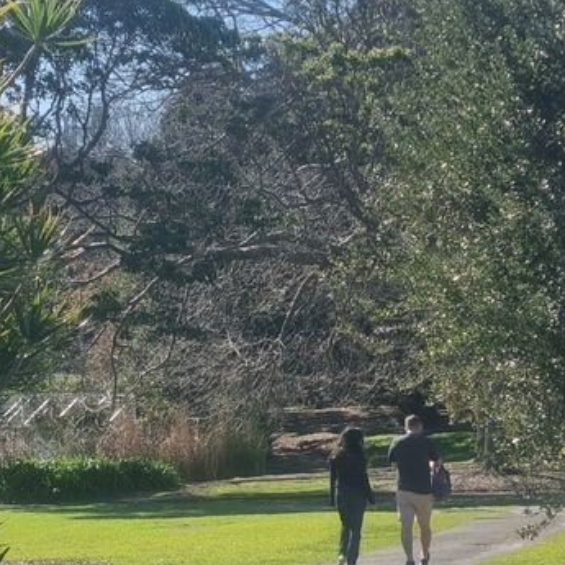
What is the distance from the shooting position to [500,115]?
12.5 meters

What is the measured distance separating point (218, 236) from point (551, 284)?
19429 millimetres

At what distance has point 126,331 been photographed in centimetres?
3211

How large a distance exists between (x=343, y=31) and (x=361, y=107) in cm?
761

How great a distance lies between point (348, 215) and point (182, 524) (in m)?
7.88

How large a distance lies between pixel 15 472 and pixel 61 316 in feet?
89.2

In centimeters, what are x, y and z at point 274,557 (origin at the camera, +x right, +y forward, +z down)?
(-11, 2088, 369)

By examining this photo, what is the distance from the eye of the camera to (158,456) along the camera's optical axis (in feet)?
123

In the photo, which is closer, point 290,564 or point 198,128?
point 290,564

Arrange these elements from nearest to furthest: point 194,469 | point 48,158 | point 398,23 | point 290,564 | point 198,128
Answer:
point 398,23 → point 290,564 → point 48,158 → point 198,128 → point 194,469

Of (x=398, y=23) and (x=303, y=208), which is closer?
(x=398, y=23)

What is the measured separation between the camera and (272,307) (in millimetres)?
33943

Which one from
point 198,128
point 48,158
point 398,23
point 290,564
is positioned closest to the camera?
point 398,23

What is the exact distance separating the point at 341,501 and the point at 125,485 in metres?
17.4

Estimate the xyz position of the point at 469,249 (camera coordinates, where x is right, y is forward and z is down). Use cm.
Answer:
(154, 1281, -27)

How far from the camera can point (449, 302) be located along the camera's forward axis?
13102 mm

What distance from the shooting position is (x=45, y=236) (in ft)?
26.0

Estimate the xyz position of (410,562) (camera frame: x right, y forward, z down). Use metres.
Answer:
(1.55, 18.79, 3.40)

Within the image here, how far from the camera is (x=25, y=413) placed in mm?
38493

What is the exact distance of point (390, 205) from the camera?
14.4 m

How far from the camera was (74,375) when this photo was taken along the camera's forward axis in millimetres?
36228

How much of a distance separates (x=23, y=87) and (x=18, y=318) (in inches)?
813

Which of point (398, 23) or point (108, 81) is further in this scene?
point (108, 81)
